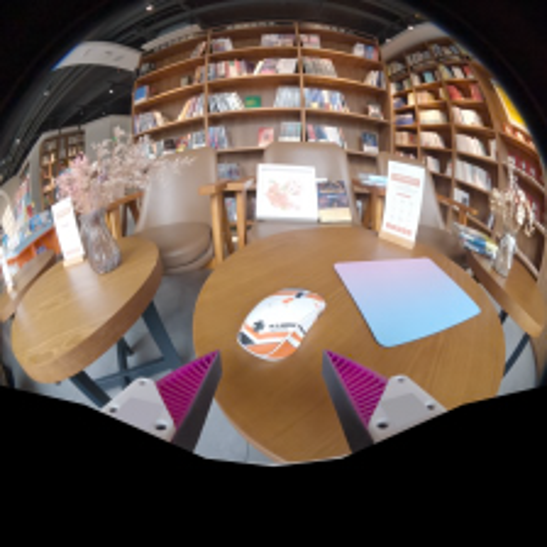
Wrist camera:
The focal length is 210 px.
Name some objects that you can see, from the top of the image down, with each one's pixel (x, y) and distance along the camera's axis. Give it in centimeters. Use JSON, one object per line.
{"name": "book", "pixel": [252, 101], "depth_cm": 152.3}
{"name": "book", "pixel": [264, 133], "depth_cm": 172.8}
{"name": "book", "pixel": [369, 140], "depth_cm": 162.1}
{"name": "beige chair", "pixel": [328, 159], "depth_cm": 97.7}
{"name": "white sign card", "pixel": [406, 181], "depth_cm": 41.6}
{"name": "white sign card", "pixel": [282, 191], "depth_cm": 95.5}
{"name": "book", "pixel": [333, 199], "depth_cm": 94.6}
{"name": "beige chair", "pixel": [181, 203], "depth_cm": 101.0}
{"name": "beige chair", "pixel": [433, 233], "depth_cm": 87.9}
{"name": "glass vase", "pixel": [101, 250], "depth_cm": 35.9}
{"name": "pink blue mouse pad", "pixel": [406, 301], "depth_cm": 29.1}
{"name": "white orange computer mouse", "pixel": [277, 326], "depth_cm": 22.5}

